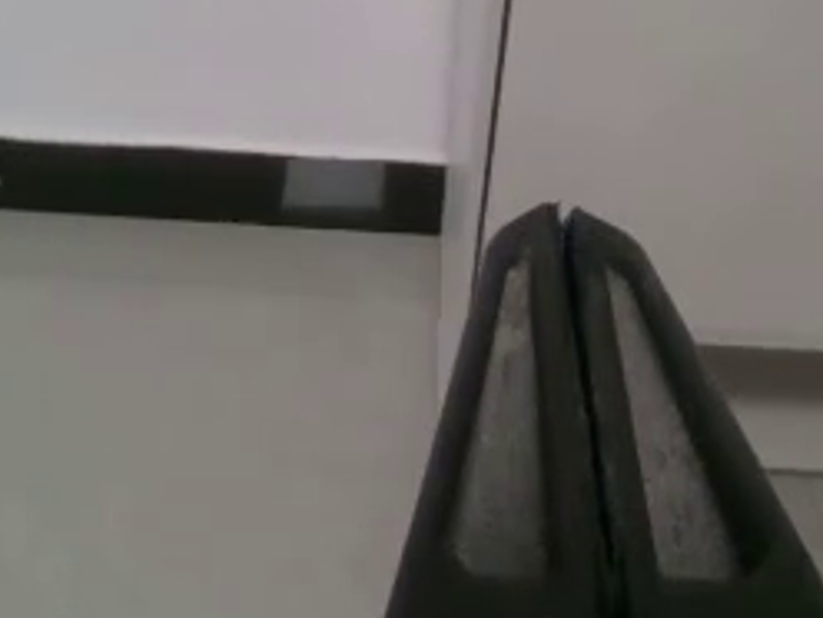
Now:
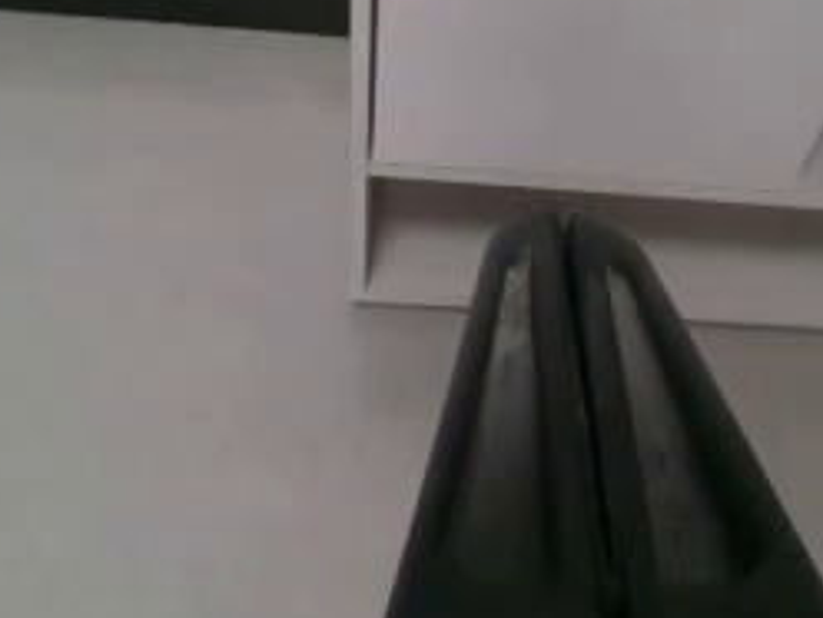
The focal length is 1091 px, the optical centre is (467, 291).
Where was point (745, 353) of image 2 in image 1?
[803, 497]
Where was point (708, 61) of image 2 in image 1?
[767, 221]
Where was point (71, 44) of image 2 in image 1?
[176, 242]
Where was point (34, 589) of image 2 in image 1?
out of view
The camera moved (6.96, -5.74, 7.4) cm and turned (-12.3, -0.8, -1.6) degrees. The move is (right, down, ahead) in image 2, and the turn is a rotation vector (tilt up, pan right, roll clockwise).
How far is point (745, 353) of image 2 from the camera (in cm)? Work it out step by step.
In image 1: (803, 497)
Lens distortion: small
Corrected for the turn = (803, 497) rotated by (12.3, 0.8, 1.6) degrees = (811, 270)
Parallax in y = 270 − 353 = -83 px
Pixels from centre = 270 − 291 = -21 px
Depth = (focal length × move down − pixels from centre × move ahead) / parallax = (1091 × (-5.74) − (-21) × 7.4) / (-83) = (-6262.34 − (-155.4)) / (-83) = -6106.94 / (-83) = 73.6 cm
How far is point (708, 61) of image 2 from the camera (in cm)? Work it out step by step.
In image 1: (767, 221)
Lens distortion: small
Corrected for the turn = (767, 221) rotated by (12.3, 0.8, 1.6) degrees = (800, -13)
Parallax in x = 800 − 708 = 92 px
Pixels from centre = 800 − 467 = 333 px
Depth = (focal length × move right − pixels from centre × move ahead) / parallax = (1091 × 6.96 − 333 × 7.4) / 92 = (7593.36 − 2464.2) / 92 = 5129.16 / 92 = 55.8 cm
